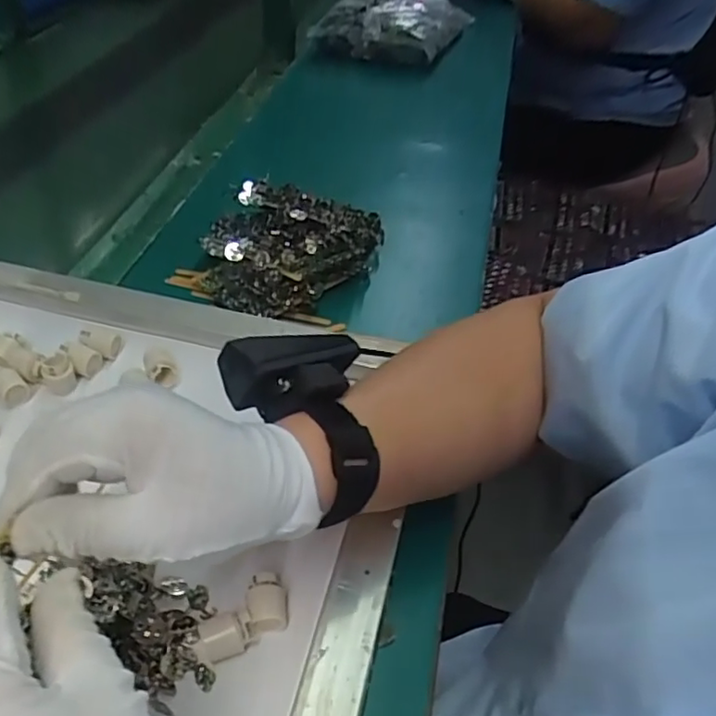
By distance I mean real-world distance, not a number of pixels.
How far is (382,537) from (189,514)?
0.149m

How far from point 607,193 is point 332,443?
1382mm

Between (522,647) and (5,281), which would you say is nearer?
(522,647)

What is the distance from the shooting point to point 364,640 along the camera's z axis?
281 millimetres

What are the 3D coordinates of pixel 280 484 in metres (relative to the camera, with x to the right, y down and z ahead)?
(-0.033, 0.053, 0.239)

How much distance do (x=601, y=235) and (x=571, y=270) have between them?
14.1 cm

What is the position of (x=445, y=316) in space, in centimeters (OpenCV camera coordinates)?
(6.9, -3.0, 54.5)

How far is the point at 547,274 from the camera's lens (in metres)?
1.130

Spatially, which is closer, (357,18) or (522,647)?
(522,647)

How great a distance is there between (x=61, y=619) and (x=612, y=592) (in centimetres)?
21.3

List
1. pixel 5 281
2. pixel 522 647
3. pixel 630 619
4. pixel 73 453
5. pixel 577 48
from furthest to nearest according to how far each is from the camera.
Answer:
pixel 577 48 → pixel 5 281 → pixel 522 647 → pixel 630 619 → pixel 73 453

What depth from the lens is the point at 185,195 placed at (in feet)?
2.098

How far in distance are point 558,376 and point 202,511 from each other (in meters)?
0.213

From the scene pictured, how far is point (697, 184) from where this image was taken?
5.200 feet

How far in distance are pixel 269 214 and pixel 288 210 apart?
0.058 feet

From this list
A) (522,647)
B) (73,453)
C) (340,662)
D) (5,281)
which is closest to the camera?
(73,453)

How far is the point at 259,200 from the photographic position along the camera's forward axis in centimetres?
55.1

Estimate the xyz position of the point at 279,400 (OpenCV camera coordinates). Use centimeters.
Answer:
(-3.9, 2.2, 28.4)

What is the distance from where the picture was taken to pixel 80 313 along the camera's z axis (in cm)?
46.1

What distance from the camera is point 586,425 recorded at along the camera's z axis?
1.107 ft

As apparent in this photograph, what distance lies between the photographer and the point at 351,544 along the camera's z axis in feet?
1.061

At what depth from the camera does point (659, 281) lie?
32.5 centimetres
